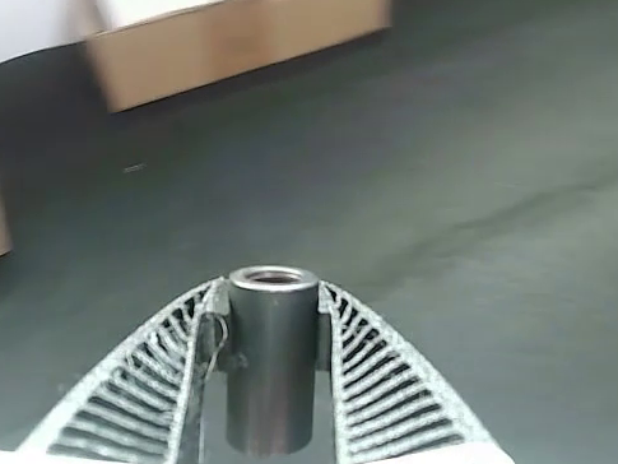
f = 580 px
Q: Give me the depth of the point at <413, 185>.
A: 31.3cm
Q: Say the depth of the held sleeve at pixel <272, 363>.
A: 12.3cm
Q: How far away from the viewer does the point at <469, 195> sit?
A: 30.4cm
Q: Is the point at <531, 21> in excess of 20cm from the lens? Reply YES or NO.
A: YES
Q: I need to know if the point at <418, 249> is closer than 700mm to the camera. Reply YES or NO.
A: YES
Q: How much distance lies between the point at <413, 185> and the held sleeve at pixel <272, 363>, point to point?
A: 20.8cm
